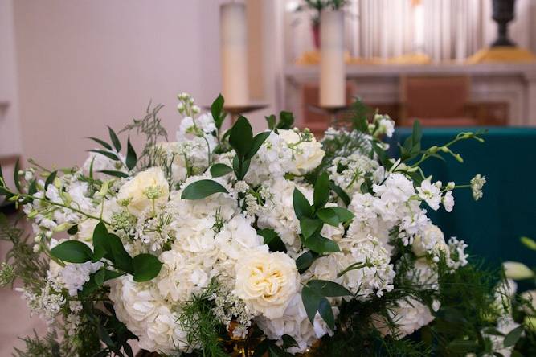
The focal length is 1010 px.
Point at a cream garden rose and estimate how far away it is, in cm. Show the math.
Position in the image: (267, 282)
Endpoints: (259, 252), (276, 318)
Apparent span = √((276 − 259)² + (318 − 252)²) = 68 px
True span ≈ 8.6 cm
Depth = focal length × true span / apparent span = 1010 × 8.6 / 68 = 127.7 cm
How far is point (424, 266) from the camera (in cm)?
147.1
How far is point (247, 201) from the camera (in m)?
1.35
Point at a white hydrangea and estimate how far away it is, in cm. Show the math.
Position in the image: (296, 326)
Endpoints: (257, 324), (332, 331)
Apparent span = √((332 − 257)² + (331 − 324)²) = 75 px
True span ≈ 9.9 cm
Depth = focal length × true span / apparent span = 1010 × 9.9 / 75 = 133.3 cm
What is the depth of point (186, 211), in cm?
136.0
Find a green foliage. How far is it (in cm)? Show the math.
Position in the image: (149, 134)
Endpoints: (145, 168), (150, 103)
Apparent span = √((150 − 145)² + (168 − 103)²) = 65 px
True span ≈ 10.3 cm
Depth = focal length × true span / apparent span = 1010 × 10.3 / 65 = 160.0 cm
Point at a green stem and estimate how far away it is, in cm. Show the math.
Position in the image: (64, 207)
Endpoints: (19, 194), (108, 222)
Apparent span = √((108 − 19)² + (222 − 194)²) = 93 px
True span ≈ 12.1 cm
Depth = focal length × true span / apparent span = 1010 × 12.1 / 93 = 131.4 cm
